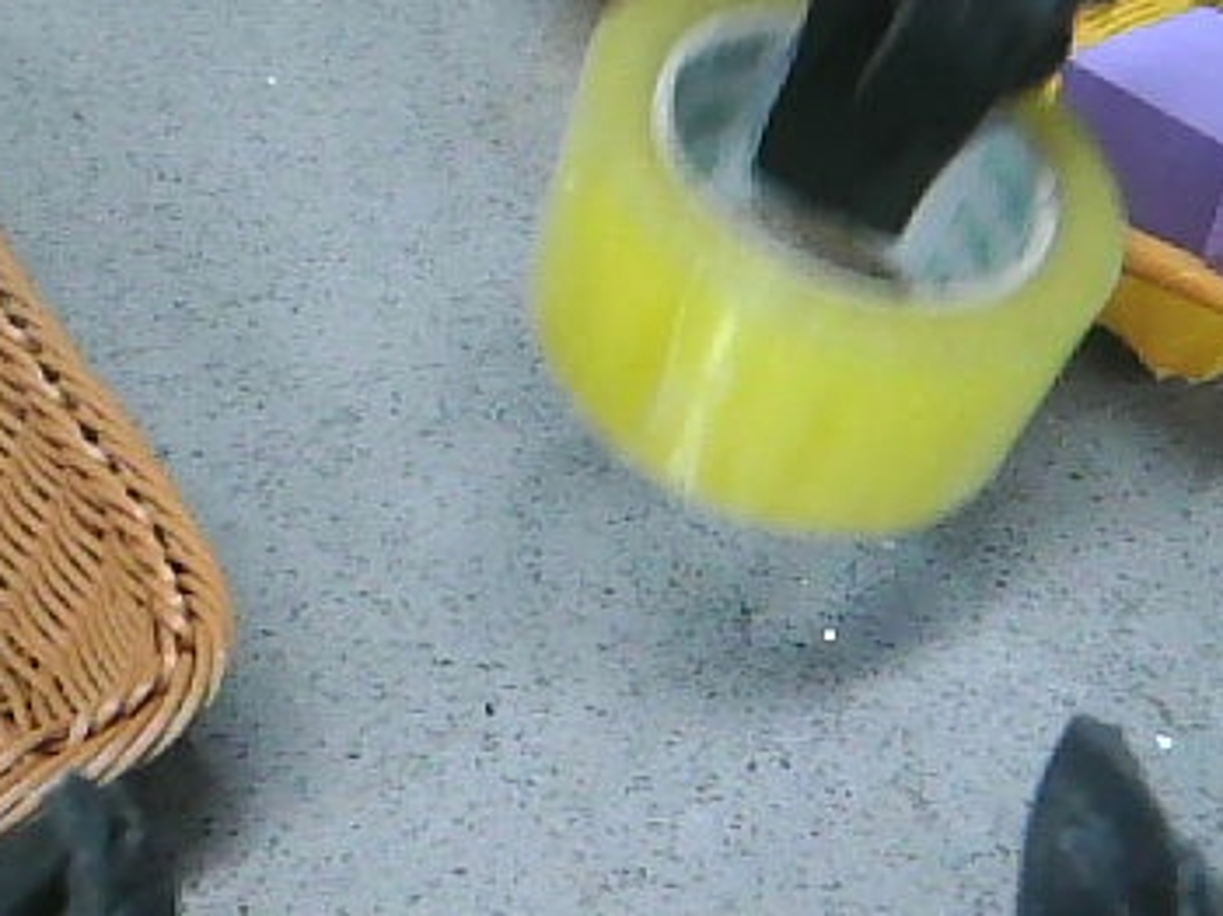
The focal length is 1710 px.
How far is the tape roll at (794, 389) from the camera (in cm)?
32.1
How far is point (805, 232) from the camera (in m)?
0.359
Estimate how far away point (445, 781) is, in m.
0.381
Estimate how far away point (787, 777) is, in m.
0.384
